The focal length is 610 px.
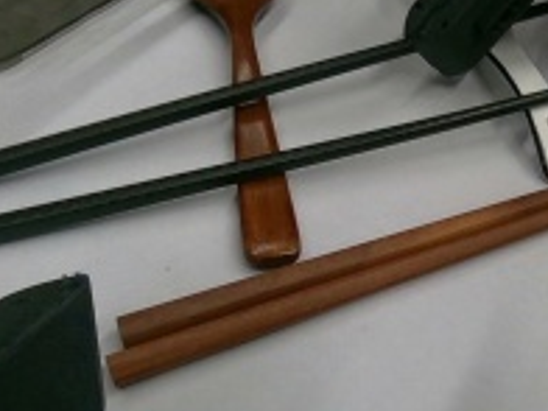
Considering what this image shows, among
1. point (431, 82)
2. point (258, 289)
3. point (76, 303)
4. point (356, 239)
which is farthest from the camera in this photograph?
point (431, 82)

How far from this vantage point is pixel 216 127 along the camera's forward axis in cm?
20.8

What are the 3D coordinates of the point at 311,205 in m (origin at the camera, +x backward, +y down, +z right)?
(-0.186, 0.000, 0.012)

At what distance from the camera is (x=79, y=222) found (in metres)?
0.178

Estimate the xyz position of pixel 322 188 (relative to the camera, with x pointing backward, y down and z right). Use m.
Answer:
(-0.191, -0.005, 0.016)

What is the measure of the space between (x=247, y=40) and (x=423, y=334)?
0.410 feet

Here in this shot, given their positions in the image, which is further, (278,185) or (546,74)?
(546,74)

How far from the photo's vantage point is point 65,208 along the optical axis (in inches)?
6.86

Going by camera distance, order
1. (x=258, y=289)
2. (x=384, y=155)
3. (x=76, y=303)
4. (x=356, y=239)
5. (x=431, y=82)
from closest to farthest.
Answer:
(x=76, y=303)
(x=258, y=289)
(x=356, y=239)
(x=384, y=155)
(x=431, y=82)

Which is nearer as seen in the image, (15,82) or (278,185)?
(278,185)

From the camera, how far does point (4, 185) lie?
0.611ft

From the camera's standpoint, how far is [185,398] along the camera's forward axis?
0.465 feet

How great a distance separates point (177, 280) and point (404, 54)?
11.8 centimetres

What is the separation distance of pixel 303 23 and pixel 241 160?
0.311ft

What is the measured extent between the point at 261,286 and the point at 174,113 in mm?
70

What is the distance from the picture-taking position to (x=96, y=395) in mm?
88

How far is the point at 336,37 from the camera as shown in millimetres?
249

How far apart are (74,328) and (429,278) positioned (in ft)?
0.366

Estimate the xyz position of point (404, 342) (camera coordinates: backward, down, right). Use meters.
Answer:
(-0.154, 0.036, 0.034)

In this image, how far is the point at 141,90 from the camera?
0.717ft

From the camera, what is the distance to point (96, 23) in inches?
9.61

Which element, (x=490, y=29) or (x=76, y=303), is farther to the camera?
(x=490, y=29)

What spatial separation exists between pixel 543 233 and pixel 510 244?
0.52 inches
